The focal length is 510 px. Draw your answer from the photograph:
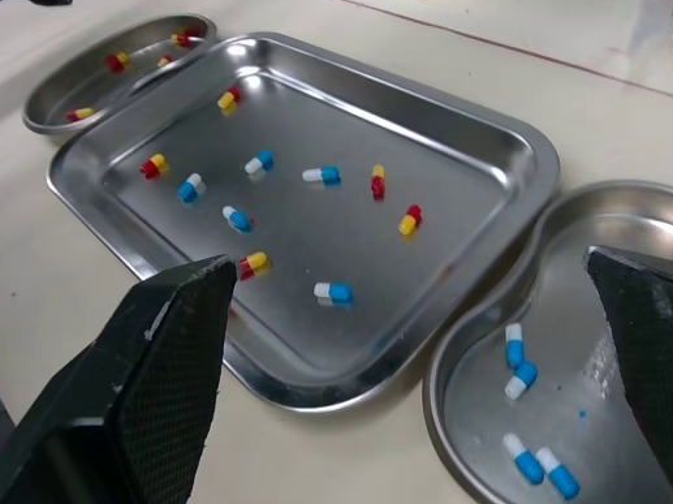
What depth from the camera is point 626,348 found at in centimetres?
8.7

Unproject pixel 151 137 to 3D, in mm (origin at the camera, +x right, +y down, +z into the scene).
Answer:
(-143, -89, 401)

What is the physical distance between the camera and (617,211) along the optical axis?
252mm

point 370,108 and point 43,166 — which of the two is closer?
point 370,108

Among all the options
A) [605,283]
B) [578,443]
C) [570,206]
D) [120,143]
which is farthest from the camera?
[120,143]

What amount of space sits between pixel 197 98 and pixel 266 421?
0.28m

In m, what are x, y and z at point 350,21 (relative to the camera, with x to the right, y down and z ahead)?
(0.013, -0.207, 0.449)

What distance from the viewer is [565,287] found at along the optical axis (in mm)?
238

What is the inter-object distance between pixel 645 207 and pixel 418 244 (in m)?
0.12

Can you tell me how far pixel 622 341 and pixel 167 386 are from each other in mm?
76

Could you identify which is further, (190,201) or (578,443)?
(190,201)

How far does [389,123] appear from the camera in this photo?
350 millimetres

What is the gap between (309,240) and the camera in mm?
300

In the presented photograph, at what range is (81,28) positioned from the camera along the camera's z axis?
562 millimetres

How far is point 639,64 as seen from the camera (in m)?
0.33

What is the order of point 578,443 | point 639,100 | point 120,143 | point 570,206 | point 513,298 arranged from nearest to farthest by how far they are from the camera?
point 578,443 < point 513,298 < point 570,206 < point 639,100 < point 120,143

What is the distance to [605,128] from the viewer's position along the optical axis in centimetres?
30.1

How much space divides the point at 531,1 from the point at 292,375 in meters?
0.37

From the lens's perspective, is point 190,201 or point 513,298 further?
point 190,201

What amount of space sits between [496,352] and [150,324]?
18.3 cm

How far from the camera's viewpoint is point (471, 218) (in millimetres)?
283

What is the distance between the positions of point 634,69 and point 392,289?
0.23 meters

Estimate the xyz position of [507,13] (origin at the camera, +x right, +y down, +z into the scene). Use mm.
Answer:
(141, -197, 406)
